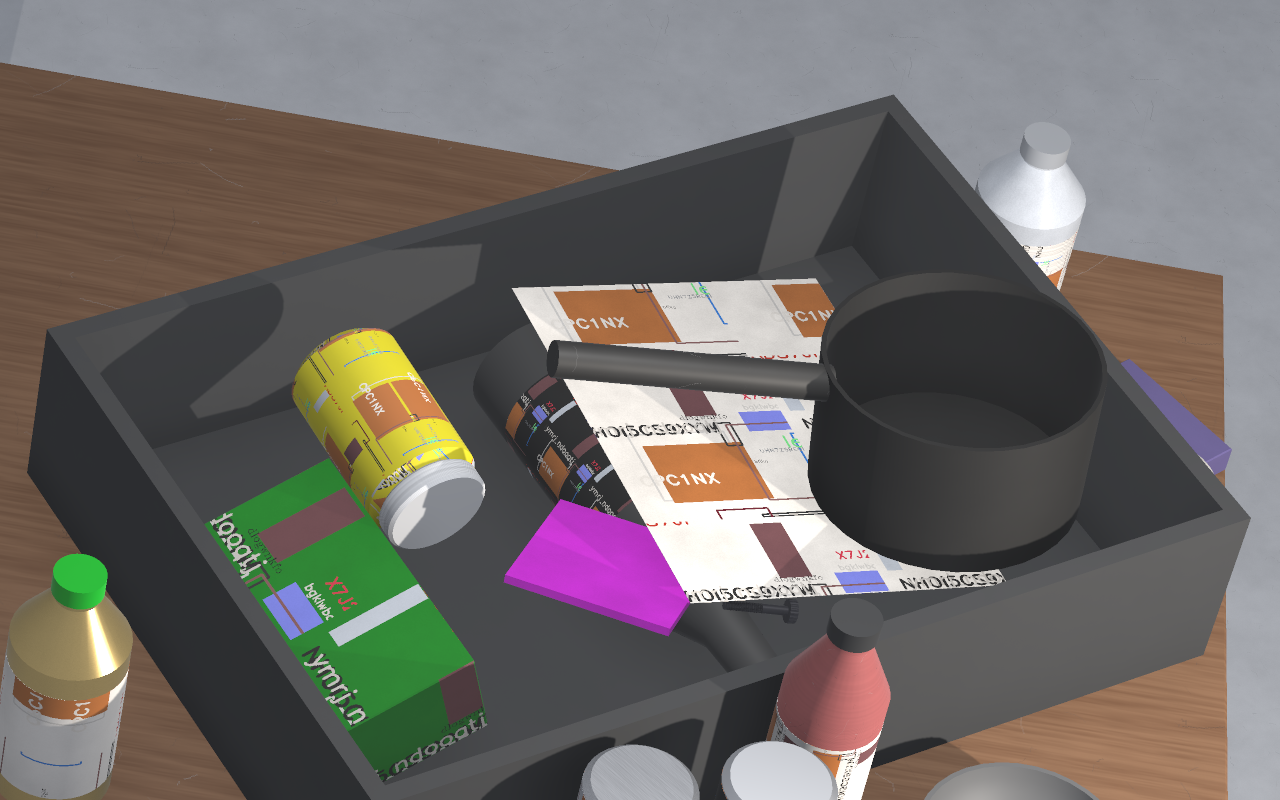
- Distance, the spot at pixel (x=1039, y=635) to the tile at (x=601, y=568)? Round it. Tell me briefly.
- Around 0.3 meters.
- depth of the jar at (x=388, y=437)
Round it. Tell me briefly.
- Roughly 3.3 meters from the viewpoint.
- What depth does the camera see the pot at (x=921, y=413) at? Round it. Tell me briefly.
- Somewhere near 3.5 meters.
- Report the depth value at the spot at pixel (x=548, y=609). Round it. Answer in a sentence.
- The depth is 3.4 meters.
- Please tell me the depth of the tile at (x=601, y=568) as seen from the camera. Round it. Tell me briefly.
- Approximately 3.3 meters.
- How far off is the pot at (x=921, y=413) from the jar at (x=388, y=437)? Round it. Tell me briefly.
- Around 0.4 meters, point to point.
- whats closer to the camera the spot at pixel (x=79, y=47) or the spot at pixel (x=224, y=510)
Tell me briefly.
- Should be the spot at pixel (x=224, y=510).
